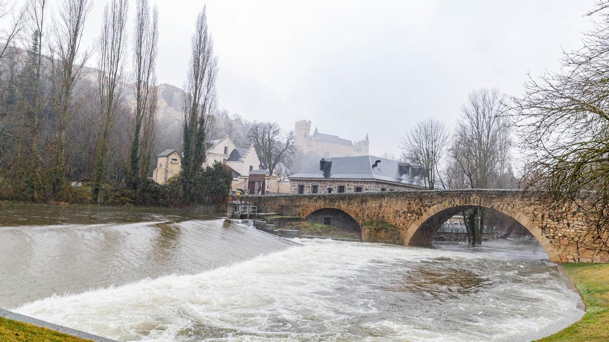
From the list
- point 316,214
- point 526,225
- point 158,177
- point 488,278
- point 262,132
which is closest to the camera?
point 488,278

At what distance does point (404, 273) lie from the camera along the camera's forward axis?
11820 millimetres

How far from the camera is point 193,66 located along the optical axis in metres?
27.4

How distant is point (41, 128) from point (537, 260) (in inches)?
1219

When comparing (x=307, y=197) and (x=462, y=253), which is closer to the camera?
(x=462, y=253)

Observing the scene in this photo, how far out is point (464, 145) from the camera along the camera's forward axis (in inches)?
1033

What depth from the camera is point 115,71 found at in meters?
23.7

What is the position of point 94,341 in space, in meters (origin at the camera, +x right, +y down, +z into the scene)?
(-2.32, 1.89, 4.02)

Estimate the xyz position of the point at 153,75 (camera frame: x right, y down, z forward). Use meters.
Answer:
(-10.89, -6.92, 26.25)

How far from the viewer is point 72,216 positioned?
1455cm

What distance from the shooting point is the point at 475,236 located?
23688mm

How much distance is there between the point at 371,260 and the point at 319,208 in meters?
9.20

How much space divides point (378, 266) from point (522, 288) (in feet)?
14.3

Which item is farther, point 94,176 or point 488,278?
point 94,176

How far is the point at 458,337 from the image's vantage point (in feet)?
20.1

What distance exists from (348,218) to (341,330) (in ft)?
62.9

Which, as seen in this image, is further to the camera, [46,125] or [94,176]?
[46,125]

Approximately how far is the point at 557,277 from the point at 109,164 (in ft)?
90.6

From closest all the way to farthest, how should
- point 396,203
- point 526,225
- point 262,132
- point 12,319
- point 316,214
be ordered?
point 12,319 → point 526,225 → point 396,203 → point 316,214 → point 262,132

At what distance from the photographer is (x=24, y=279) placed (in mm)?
6777

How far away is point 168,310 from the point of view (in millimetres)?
6660

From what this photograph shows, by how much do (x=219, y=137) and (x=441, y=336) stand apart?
6844cm

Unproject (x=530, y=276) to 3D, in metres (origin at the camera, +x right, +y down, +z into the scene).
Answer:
(7.68, 3.61, 12.40)
